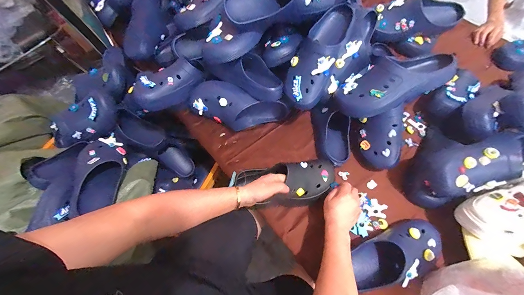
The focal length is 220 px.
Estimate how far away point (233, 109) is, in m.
0.610
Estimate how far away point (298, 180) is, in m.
0.525
